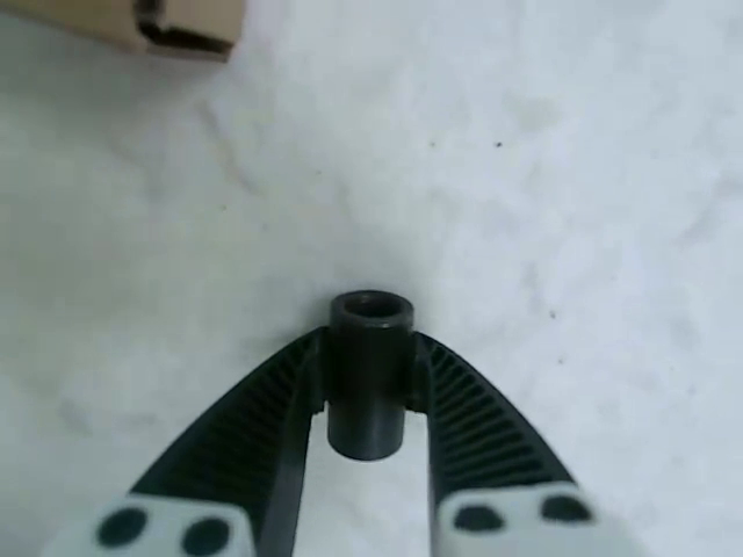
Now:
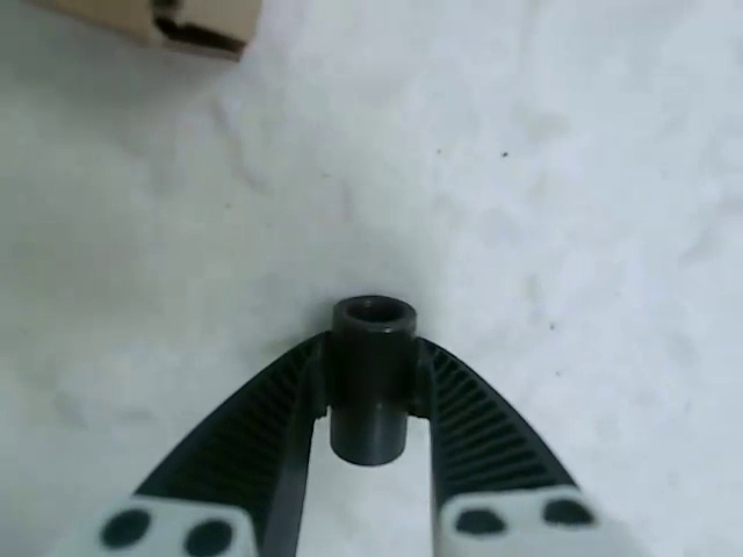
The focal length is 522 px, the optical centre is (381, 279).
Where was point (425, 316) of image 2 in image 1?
[422, 310]
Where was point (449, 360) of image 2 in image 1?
[447, 355]
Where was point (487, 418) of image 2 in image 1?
on the gripper
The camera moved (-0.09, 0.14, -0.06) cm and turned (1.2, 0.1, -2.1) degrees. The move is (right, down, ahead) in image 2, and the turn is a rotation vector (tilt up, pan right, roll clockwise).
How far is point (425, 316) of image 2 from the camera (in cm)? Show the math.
Match in image 1: (422, 310)
Lens distortion: small
Corrected for the turn = (422, 310) rotated by (-1.2, -0.1, 2.1) degrees = (420, 322)
Parallax in y = 322 - 316 = 6 px, too small to triangulate
Depth by eye ≈ 13.3 cm
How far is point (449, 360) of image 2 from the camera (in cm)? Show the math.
Match in image 1: (447, 355)
Lens distortion: small
Corrected for the turn = (447, 355) rotated by (-1.2, -0.1, 2.1) degrees = (443, 369)
Parallax in y = 369 - 360 = 9 px, too small to triangulate
Depth by eye ≈ 11.8 cm
